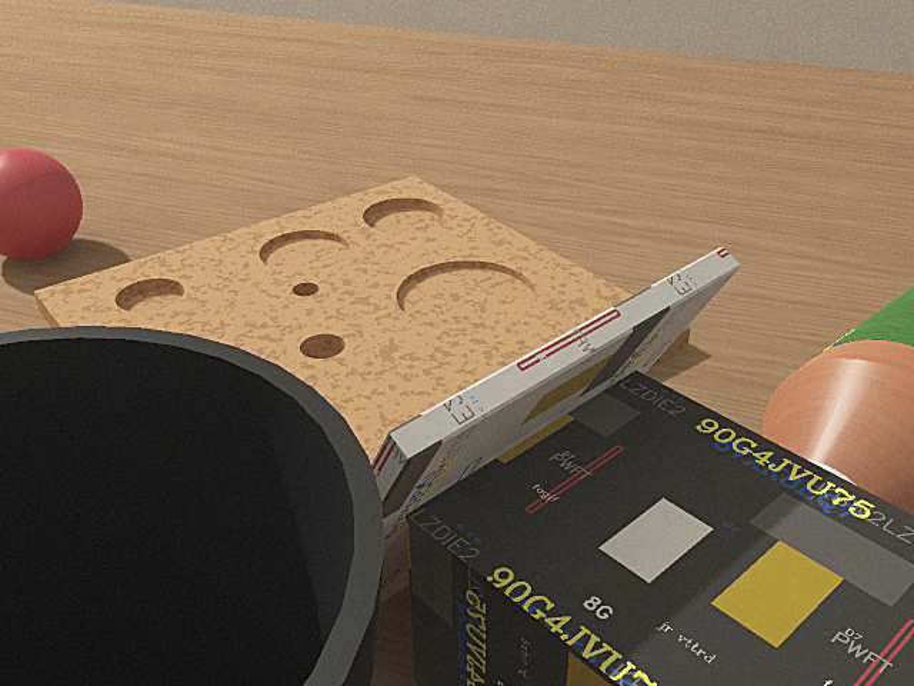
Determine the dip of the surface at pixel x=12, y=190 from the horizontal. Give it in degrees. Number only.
53

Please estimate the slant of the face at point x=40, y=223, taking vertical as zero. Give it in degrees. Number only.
1

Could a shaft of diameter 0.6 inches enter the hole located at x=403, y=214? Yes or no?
Yes.

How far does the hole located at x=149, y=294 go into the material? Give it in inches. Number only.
0.2

